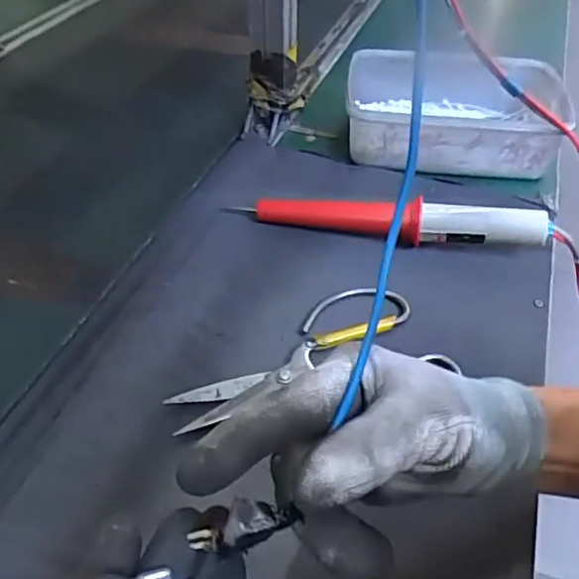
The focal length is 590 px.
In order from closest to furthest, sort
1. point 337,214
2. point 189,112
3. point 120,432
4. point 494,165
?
point 120,432
point 337,214
point 494,165
point 189,112

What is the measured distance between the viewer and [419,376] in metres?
0.255

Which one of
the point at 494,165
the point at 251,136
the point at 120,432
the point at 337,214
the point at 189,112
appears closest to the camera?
the point at 120,432

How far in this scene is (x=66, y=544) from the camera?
1.113ft

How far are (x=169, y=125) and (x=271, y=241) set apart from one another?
11.27 inches

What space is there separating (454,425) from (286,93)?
0.509 m

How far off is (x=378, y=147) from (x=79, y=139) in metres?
0.344

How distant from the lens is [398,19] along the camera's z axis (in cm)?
101.7

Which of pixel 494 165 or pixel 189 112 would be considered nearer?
pixel 494 165

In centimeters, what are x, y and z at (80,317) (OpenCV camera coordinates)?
(-16.6, 2.2, 46.8)

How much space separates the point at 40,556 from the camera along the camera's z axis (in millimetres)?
334

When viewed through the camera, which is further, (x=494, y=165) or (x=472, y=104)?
(x=472, y=104)

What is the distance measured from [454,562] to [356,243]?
0.287m

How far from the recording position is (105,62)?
2.810 feet

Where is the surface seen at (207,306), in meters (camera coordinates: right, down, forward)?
(-0.066, 0.014, 0.474)

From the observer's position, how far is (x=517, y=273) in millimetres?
515

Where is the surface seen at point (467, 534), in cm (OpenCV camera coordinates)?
(10.3, 14.2, 34.1)

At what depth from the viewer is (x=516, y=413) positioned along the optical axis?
0.277 m

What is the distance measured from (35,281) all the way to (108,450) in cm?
19.4

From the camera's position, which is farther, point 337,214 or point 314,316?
point 337,214

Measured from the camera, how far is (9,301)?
1.515ft

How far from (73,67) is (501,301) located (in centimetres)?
68.6

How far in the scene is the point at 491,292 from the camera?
19.62 inches
